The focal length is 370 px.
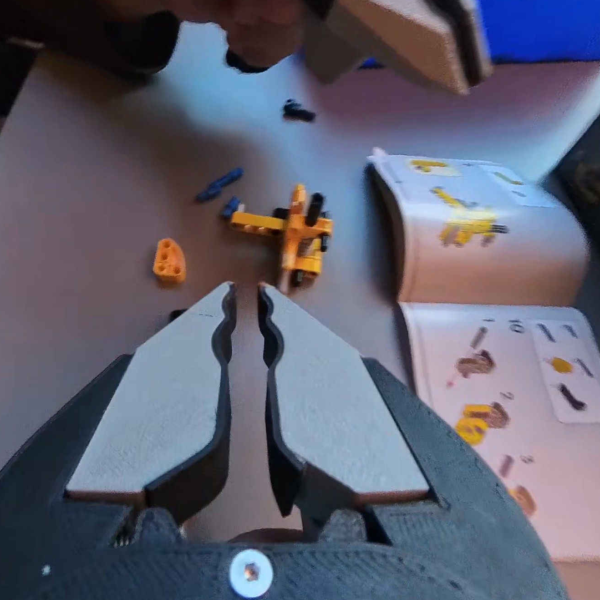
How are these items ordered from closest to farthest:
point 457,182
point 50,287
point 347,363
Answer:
point 347,363 < point 50,287 < point 457,182

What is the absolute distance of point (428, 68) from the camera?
0.525 feet

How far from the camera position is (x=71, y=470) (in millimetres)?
60

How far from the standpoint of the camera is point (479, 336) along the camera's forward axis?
207 mm

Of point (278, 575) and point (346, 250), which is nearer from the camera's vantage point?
point (278, 575)

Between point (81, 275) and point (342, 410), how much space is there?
0.169m

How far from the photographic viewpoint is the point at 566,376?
206mm

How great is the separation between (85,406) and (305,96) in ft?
0.946

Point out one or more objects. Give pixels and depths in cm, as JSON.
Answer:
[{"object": "booklet", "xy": [474, 225], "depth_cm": 21.6}]

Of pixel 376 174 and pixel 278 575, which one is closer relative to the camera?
pixel 278 575

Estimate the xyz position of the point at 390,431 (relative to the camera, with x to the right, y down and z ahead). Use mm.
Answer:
(18, 27, 77)

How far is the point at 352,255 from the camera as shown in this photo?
0.225 metres

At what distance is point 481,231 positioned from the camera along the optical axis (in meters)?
0.215

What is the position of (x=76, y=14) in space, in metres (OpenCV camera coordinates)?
(-0.151, -0.191, 0.239)

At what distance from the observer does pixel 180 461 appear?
6.4 centimetres

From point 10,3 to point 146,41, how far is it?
95 mm

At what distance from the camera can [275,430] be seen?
74 millimetres

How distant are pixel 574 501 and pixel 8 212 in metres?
0.322
